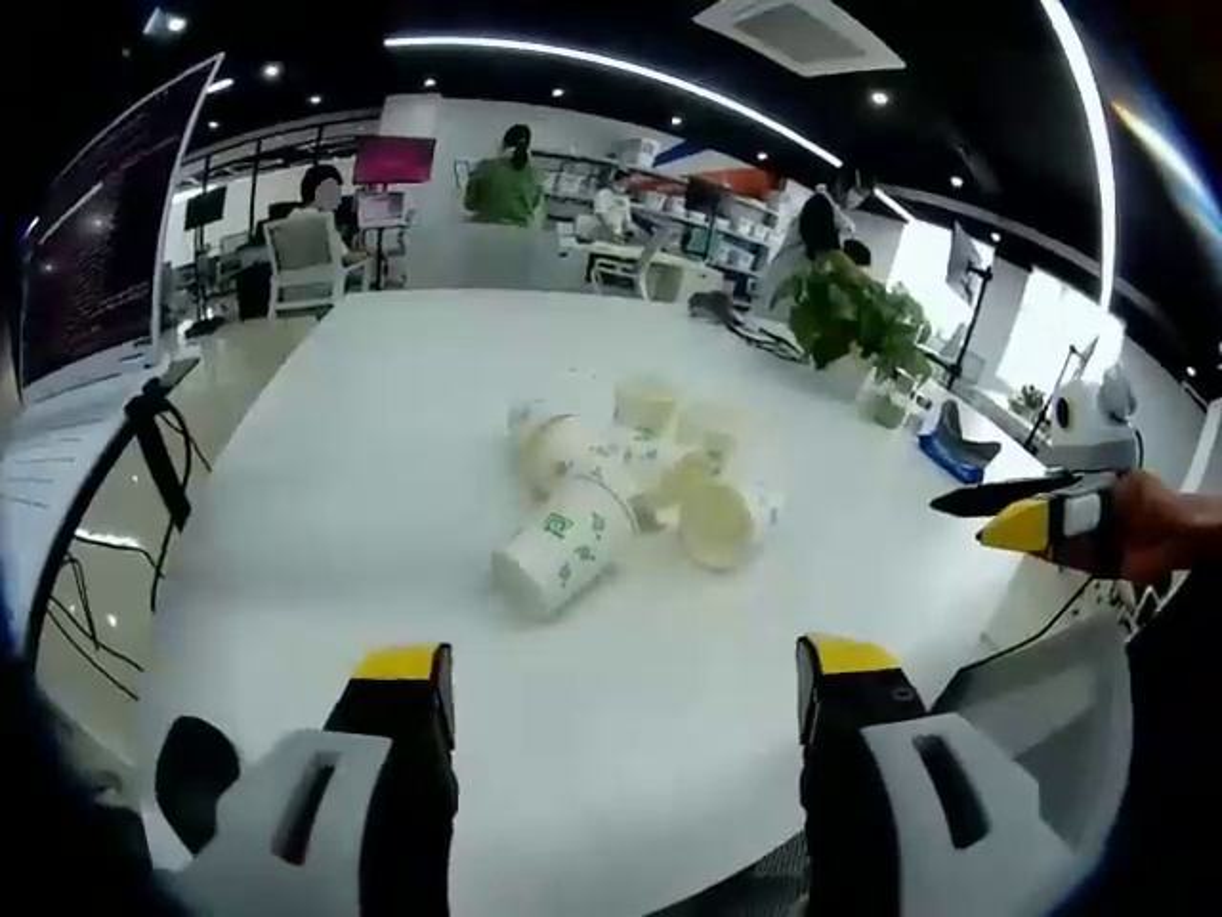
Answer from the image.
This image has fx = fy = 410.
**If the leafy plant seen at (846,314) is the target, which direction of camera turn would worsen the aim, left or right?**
Left

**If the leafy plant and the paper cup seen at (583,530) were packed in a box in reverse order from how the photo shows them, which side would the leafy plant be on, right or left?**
Left

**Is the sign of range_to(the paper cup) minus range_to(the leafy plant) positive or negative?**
Negative

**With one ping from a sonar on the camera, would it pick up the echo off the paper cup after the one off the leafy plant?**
No

